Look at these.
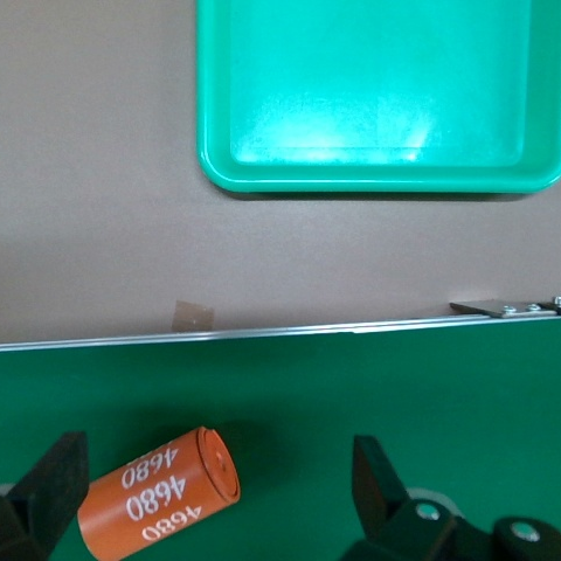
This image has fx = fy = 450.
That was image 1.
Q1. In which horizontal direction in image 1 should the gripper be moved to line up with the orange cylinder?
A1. Left

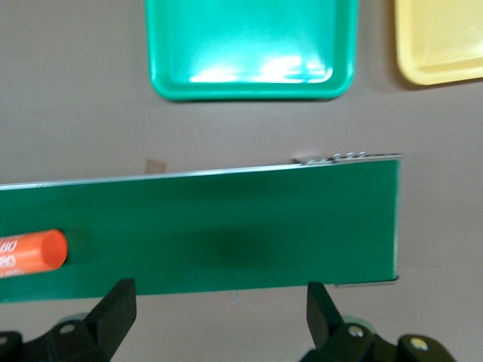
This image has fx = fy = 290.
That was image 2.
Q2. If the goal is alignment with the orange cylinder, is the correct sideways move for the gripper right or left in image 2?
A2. Left

